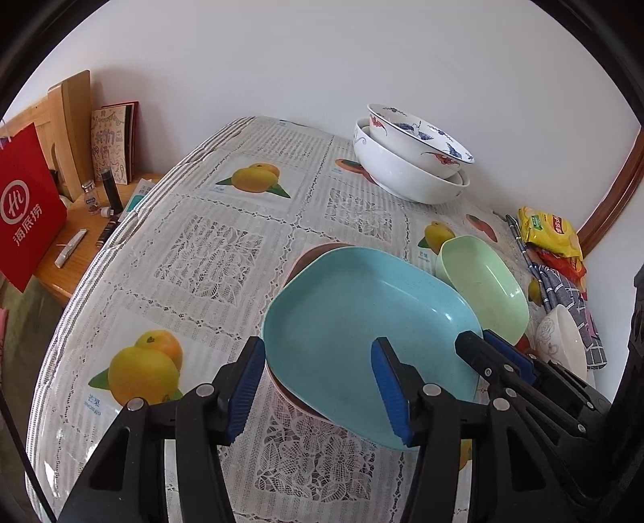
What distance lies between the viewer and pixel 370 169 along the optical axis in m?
0.30

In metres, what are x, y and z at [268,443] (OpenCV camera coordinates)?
(-0.032, 0.103, 0.131)

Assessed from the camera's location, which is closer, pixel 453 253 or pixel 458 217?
pixel 453 253

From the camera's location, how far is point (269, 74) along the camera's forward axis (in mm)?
334

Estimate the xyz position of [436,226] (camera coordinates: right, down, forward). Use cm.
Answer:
(16.0, -7.2, 30.1)

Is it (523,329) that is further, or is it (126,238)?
(523,329)

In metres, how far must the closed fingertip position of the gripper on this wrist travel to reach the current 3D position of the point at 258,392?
0.06

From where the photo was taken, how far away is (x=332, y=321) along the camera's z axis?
17.4 centimetres

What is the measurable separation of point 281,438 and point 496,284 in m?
0.32

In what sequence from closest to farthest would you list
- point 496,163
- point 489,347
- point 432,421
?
point 432,421, point 489,347, point 496,163

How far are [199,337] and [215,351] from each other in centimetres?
1.5

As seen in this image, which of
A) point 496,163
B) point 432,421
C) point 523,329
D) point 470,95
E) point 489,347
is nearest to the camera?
point 432,421

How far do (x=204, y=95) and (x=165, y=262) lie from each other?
0.42 meters

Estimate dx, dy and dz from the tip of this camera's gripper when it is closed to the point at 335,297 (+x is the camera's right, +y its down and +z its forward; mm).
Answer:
(14, -22, 55)

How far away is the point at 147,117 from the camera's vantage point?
38.4 centimetres

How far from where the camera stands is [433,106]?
342 millimetres

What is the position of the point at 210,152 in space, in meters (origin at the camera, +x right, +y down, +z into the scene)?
(-0.150, -0.179, 0.290)

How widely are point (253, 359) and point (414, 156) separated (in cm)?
29.6

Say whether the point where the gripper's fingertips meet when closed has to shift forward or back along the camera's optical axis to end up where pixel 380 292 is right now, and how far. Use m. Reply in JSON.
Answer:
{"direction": "forward", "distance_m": 0.069}

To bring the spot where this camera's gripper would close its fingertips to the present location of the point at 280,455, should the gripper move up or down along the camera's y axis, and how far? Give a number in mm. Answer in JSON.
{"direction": "down", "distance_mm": 76}

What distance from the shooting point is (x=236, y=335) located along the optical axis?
16.6cm

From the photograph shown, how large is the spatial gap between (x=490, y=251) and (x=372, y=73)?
1.175ft

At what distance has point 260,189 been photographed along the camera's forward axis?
0.859ft

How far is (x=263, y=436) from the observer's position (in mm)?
132

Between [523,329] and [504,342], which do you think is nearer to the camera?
[504,342]

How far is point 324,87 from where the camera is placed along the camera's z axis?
35.0 cm

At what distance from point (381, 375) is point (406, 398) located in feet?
0.10
